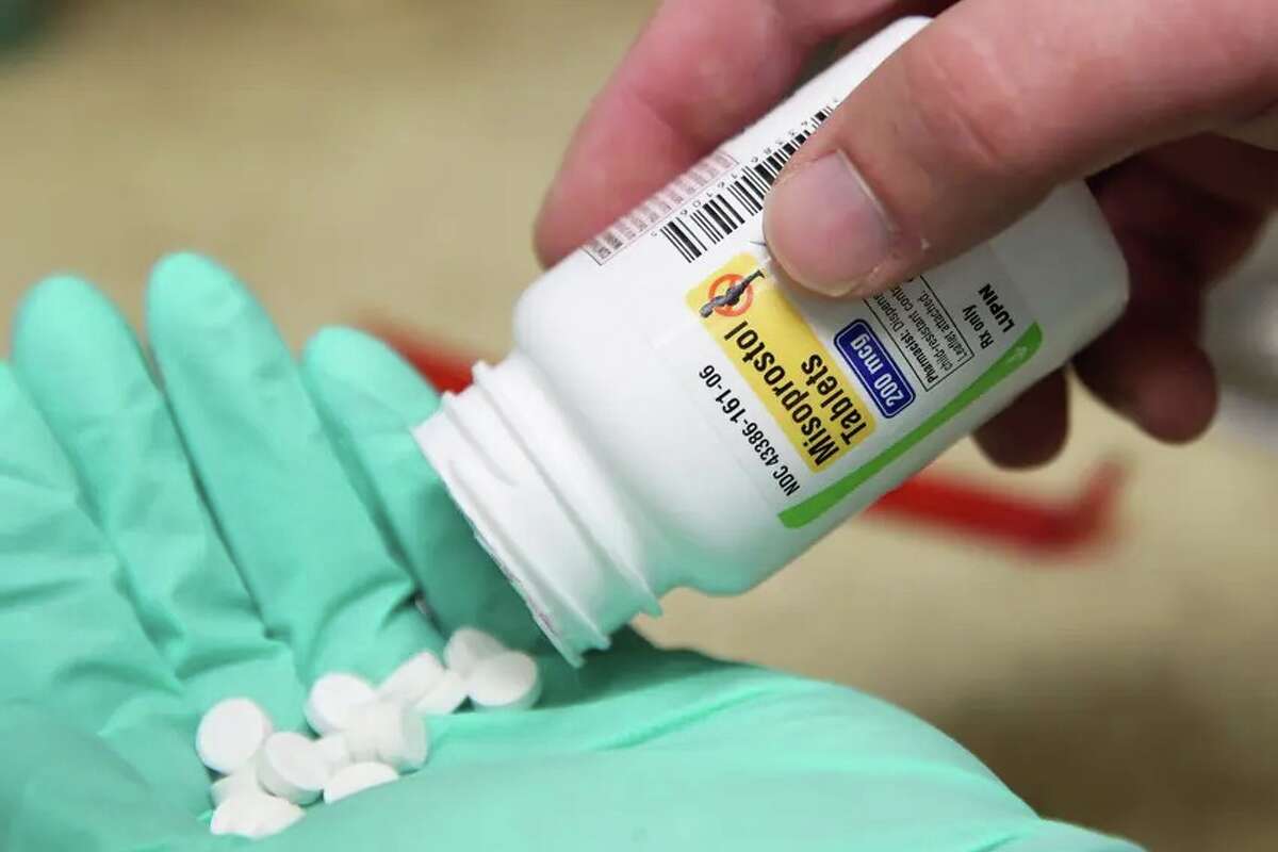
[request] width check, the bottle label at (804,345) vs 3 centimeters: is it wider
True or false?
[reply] true
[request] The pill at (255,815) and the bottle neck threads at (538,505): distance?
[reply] 5.2 centimeters
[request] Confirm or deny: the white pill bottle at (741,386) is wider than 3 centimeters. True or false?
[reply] true
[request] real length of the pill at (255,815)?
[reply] 1.1 centimeters
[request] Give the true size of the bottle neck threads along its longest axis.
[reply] 3.5 centimeters
